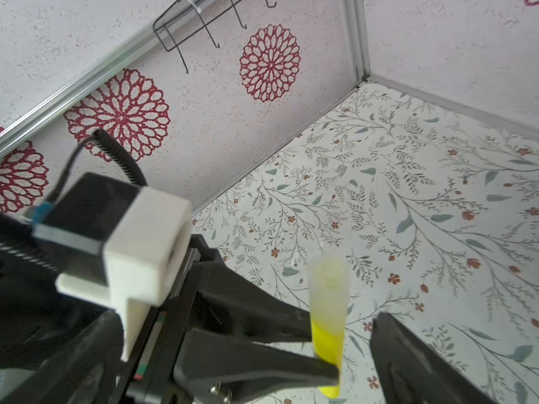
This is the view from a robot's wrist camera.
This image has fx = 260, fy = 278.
1. The thin yellow plastic pen, relative to the gripper: left side or right side?
a: left
b: right
b: right
2. Using the camera on the wrist, should the hand be nudged up or down to point right at the thin yellow plastic pen?
a: up
b: down
b: down
3. Please estimate how far the thin yellow plastic pen lies ahead of the gripper tips along its pointing axis. In centimeters, please. A rough figure will do.
1 centimetre
